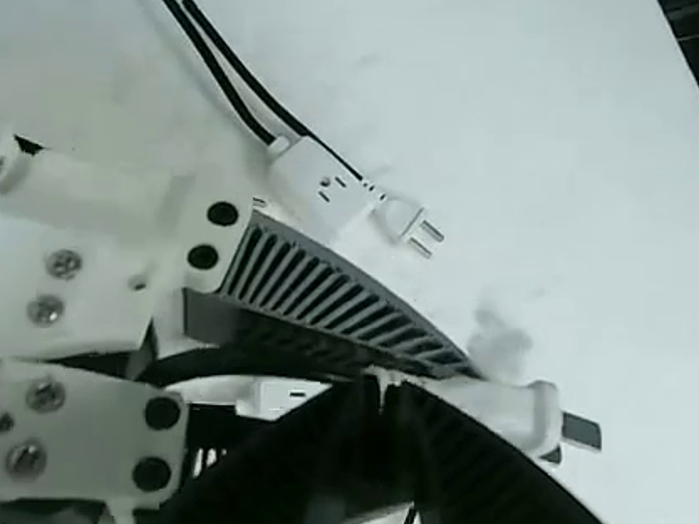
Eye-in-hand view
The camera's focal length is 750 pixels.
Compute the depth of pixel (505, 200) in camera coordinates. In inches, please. 16.6 in
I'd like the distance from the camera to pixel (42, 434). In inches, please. 4.8 in
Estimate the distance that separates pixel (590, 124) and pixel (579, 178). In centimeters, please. 4.0 cm
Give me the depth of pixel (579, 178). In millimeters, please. 442 mm
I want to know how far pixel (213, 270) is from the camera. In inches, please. 5.5 in
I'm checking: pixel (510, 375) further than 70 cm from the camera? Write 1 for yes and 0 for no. 0
